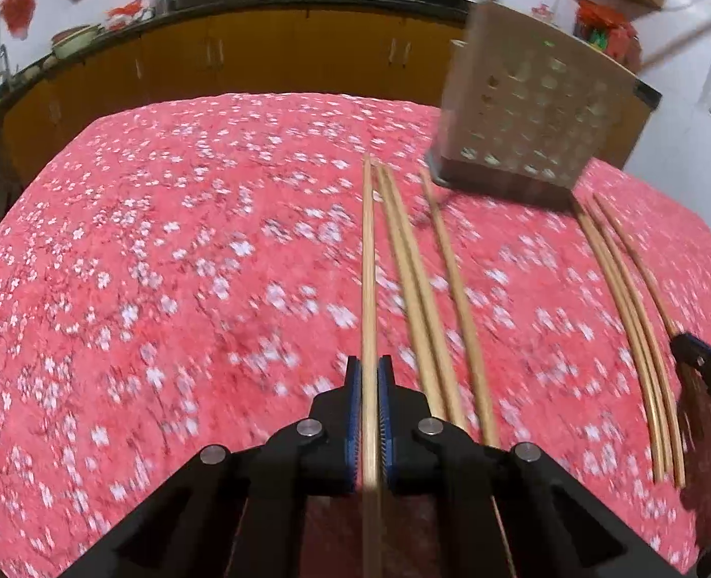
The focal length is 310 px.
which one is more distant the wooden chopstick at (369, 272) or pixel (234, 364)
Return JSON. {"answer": "wooden chopstick at (369, 272)"}
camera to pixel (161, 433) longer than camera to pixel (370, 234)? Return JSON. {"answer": false}
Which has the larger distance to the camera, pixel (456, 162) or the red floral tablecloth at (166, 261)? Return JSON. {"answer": "pixel (456, 162)"}
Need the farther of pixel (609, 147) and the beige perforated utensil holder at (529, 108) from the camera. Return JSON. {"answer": "pixel (609, 147)"}
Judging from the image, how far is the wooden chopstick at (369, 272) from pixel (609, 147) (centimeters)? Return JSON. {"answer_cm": 199.4}
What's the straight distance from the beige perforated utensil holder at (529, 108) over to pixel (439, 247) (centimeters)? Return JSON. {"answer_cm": 11.8}
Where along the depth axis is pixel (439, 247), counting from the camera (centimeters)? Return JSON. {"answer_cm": 17.9}
